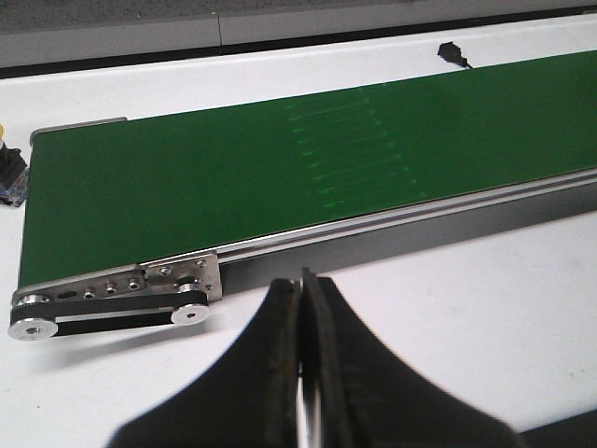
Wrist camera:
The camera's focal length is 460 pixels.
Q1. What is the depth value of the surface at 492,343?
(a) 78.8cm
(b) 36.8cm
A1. b

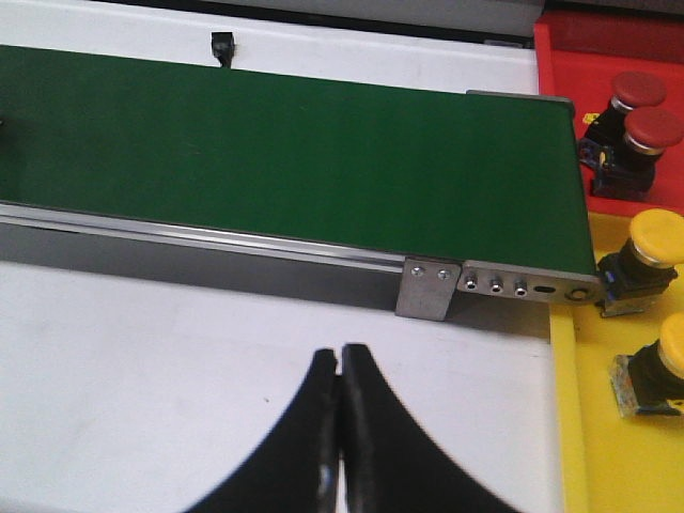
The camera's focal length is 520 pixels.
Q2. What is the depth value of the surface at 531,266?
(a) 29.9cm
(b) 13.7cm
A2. a

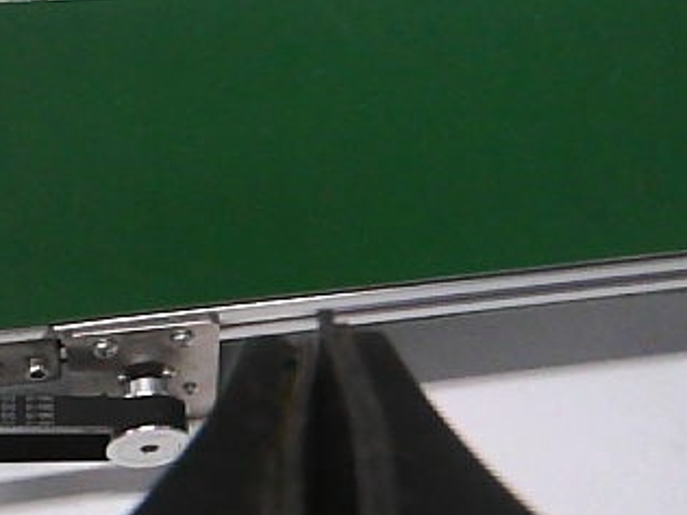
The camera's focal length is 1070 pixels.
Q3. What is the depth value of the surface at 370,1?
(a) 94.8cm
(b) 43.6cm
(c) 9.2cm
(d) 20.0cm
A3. b

